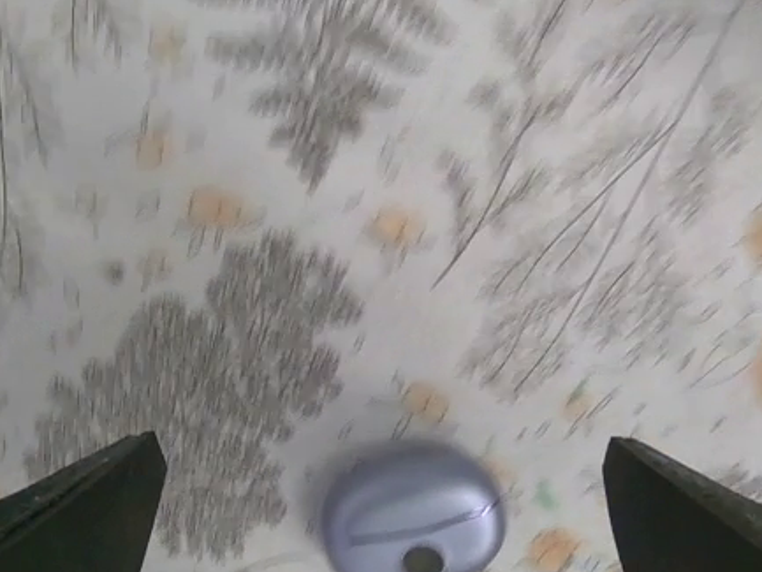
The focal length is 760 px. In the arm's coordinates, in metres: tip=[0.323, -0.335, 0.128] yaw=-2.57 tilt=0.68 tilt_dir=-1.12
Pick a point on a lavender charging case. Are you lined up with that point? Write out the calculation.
Lavender charging case: at (416, 514)
Spot straight below the gripper: (351, 347)
Gap right in the picture ≈ 0.020 m
Gap up in the picture ≈ -0.051 m
Picture right, in the arm's axes = (cos(yaw), sin(yaw)) = (cos(-2.57), sin(-2.57)) = (-0.841, -0.541)
Picture up, in the arm's axes = (-sin(yaw), cos(yaw)) = (0.541, -0.841)
Move = gap right * picture right + gap up * picture up = 0.020 * (-0.841, -0.541) + (-0.051) * (0.541, -0.841) = (-0.044, 0.032) m
Target = tip + move = (0.323, -0.335) + (-0.044, 0.032) = (0.279, -0.303) m
Distance to move = sqrt((-0.044)^2 + 0.032^2) = 0.054 m
Lined up (within 0.02 m)? 0.054 >= 0.02, so no
